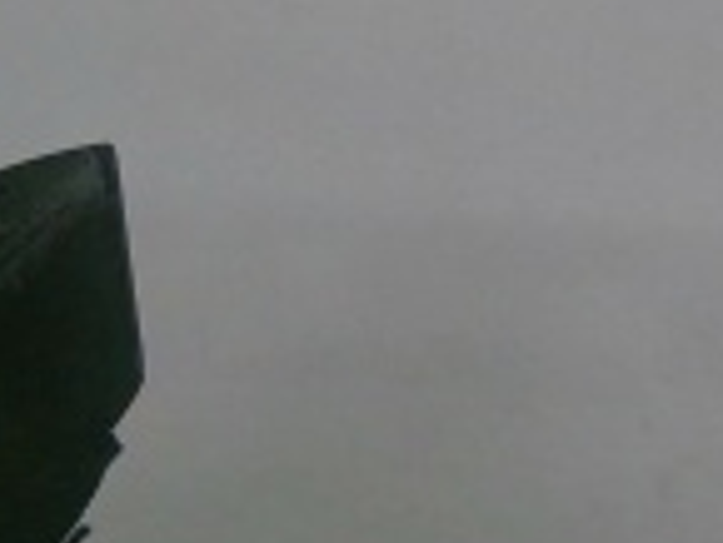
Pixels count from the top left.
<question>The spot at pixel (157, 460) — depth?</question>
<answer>169 mm</answer>
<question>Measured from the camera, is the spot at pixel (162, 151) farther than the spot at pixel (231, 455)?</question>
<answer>yes</answer>
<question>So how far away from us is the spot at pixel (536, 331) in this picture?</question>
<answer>183 mm</answer>
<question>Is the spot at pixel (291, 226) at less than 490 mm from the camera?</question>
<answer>yes</answer>
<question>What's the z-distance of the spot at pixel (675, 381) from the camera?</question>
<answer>177 mm</answer>
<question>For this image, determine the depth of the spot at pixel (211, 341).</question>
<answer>181 mm</answer>
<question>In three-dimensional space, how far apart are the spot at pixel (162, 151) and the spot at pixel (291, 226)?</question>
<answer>30 mm</answer>
